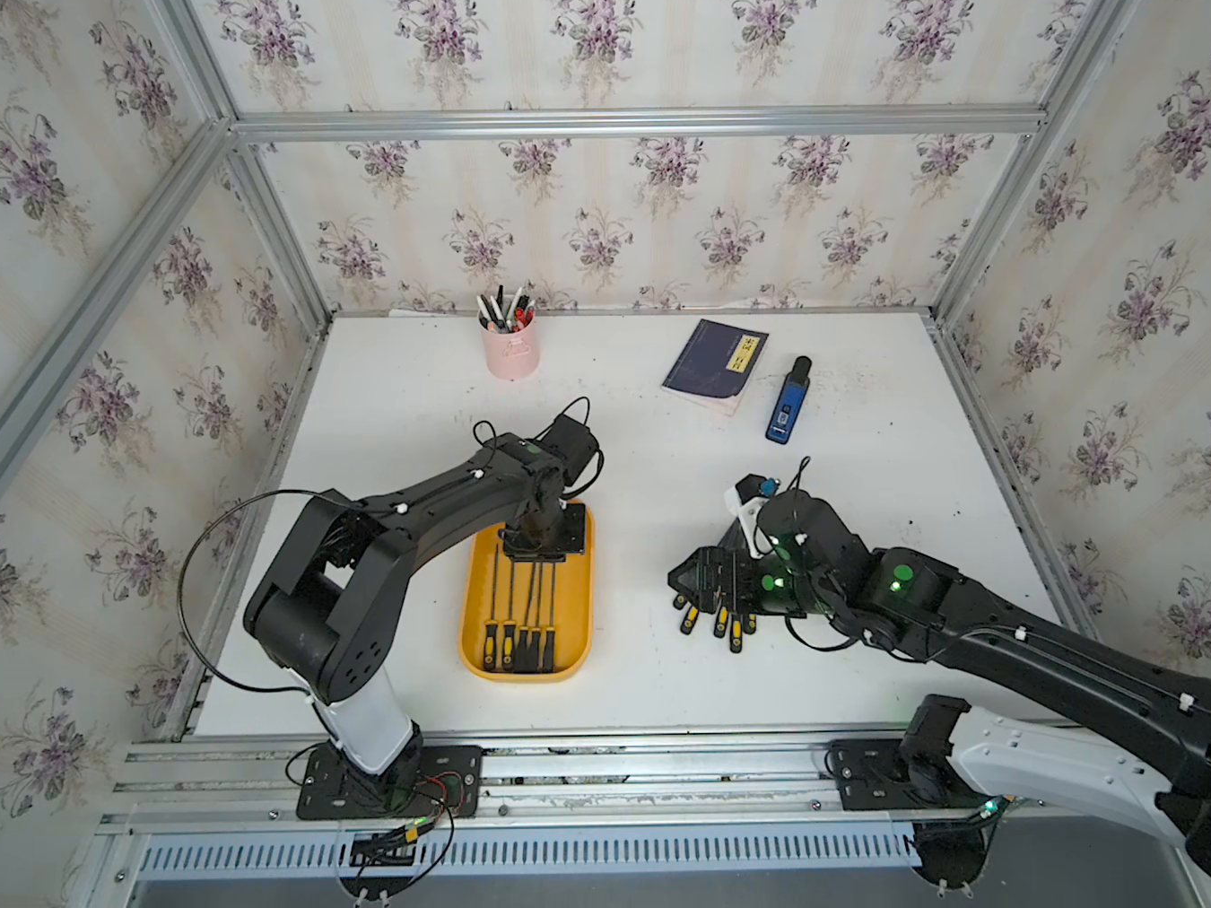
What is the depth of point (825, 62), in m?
0.934
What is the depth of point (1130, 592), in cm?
86.6
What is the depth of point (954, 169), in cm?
105.5
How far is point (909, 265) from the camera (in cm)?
120.3
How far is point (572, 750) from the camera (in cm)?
77.7
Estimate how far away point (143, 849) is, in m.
0.711
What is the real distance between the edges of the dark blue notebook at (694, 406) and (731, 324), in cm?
19.4
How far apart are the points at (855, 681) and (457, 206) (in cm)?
91.8
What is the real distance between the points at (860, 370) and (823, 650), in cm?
62.9
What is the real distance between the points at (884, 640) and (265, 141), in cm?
103.2
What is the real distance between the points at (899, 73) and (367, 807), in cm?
114.0
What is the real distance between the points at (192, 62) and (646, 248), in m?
0.713
